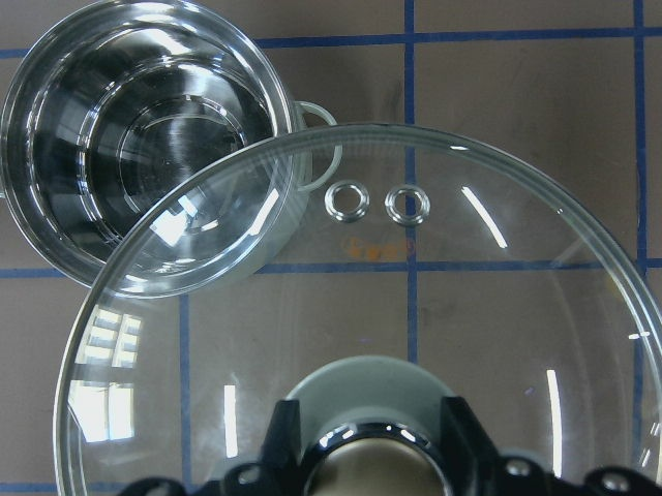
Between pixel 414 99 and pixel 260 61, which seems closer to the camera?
pixel 260 61

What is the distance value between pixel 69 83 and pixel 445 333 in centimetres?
42.2

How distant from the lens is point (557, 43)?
48.9 cm

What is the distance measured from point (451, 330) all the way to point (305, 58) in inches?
12.67

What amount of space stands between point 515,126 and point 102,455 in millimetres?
460

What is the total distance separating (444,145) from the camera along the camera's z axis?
0.192 meters

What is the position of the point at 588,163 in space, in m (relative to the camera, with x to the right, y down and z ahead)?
(0.259, -0.084, 0.492)

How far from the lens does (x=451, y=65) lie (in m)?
0.494

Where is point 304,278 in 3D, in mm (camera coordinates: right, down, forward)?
(-33, 34, 486)

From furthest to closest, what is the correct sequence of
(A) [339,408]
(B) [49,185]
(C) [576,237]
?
1. (B) [49,185]
2. (C) [576,237]
3. (A) [339,408]

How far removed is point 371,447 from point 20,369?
53.2cm

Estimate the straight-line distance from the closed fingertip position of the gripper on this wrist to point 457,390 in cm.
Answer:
36.7

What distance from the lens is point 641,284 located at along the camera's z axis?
186mm

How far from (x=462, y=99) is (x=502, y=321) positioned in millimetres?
233

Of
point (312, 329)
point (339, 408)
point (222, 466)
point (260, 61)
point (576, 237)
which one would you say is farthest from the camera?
point (312, 329)

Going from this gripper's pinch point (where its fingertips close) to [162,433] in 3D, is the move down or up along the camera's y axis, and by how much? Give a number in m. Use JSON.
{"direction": "down", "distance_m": 0.026}

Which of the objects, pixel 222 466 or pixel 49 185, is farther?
pixel 49 185

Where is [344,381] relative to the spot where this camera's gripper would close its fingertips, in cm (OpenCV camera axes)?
(-0.8, -1.6, -0.6)

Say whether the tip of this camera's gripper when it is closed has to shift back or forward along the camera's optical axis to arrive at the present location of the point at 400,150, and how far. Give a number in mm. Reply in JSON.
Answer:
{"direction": "forward", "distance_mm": 37}

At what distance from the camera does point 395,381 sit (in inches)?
6.04

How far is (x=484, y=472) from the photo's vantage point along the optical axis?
0.382 ft

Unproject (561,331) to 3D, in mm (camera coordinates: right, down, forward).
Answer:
(224, 87, 478)

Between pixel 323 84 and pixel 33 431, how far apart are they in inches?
19.27

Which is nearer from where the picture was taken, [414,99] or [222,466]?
[222,466]

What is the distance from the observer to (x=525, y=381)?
495 millimetres

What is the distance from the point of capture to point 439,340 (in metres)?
0.498

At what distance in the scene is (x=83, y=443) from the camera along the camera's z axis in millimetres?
189
